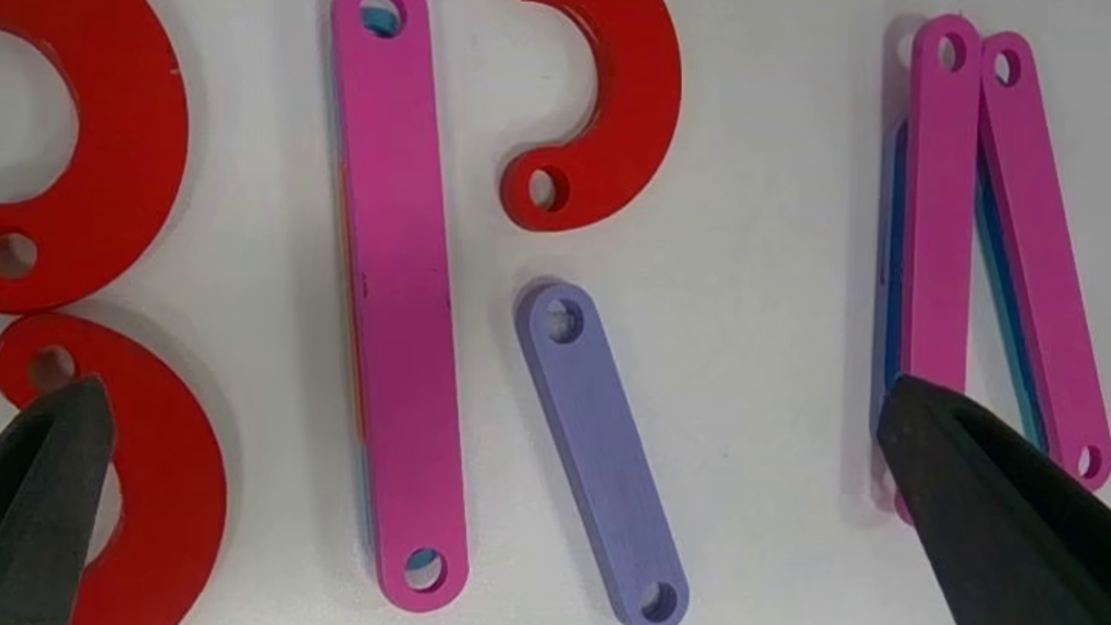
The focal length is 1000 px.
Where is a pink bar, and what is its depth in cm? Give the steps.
Pixel: (383, 66)
Edges: (351, 292), (448, 285)
Size in pixels = sqrt((448 - 351)**2 + (292 - 285)**2) = 97 px
True size ~ 2.1 cm
Depth = focal length * true size / size in pixels = 1000 * 2.1 / 97 = 21.6 cm
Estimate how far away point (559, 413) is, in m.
0.223
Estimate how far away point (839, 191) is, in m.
0.254
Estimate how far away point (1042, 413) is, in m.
0.277
